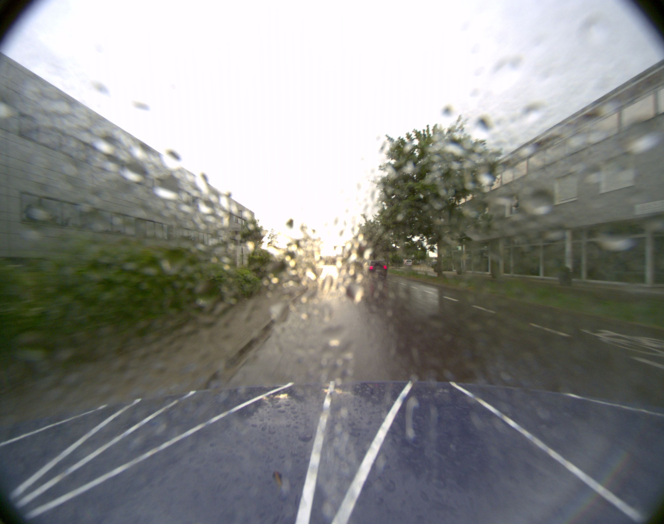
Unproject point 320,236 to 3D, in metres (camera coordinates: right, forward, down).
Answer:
(-3.35, 61.92, -7.43)

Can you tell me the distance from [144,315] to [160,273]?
2.83ft

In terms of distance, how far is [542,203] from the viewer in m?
14.1

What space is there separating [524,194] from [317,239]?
48166mm

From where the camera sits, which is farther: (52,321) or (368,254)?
(368,254)

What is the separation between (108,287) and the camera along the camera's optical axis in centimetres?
344

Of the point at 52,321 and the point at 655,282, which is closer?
the point at 52,321

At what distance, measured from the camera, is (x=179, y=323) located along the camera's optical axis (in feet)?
18.0

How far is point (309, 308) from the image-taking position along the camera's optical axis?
854 centimetres

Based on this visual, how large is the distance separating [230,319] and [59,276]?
3.75 metres

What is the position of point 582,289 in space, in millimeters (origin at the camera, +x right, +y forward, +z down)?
(12770, 11963, 1268)

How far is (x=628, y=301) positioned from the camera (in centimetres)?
869

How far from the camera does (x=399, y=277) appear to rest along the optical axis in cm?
2124

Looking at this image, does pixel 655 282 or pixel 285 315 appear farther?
pixel 655 282

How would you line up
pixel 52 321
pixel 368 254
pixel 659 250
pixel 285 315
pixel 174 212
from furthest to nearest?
pixel 368 254, pixel 174 212, pixel 659 250, pixel 285 315, pixel 52 321

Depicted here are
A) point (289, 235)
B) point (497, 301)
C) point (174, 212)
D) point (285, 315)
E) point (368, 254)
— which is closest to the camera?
point (285, 315)

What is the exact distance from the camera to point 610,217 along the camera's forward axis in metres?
10.6

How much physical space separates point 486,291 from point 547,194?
7897 millimetres

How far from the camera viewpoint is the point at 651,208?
364 inches

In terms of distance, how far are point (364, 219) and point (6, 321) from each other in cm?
3162

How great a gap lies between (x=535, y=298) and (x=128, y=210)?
2506 centimetres

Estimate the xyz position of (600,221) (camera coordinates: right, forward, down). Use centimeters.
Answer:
(1264, 1103, -202)

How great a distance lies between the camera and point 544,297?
7941 millimetres
